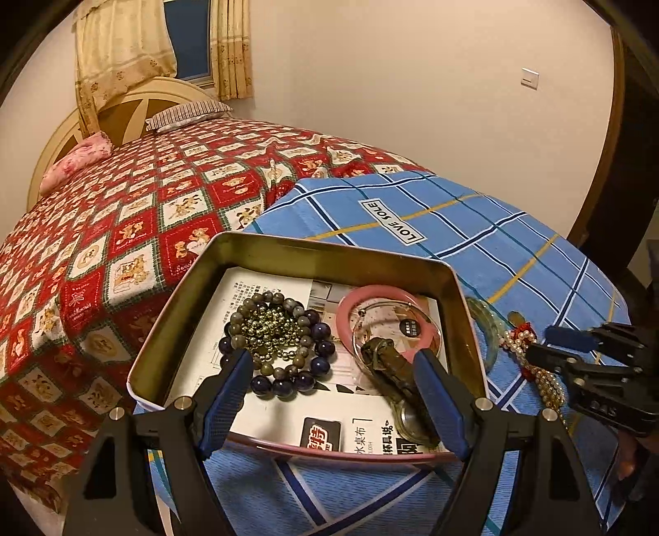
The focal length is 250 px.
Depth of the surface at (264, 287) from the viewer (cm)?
21.7 cm
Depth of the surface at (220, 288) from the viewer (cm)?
20.2 cm
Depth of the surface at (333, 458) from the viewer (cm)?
9.2 cm
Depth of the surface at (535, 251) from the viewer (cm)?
28.6 cm
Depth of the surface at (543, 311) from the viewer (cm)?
21.3 cm
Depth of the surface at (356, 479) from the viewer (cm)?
11.5 cm
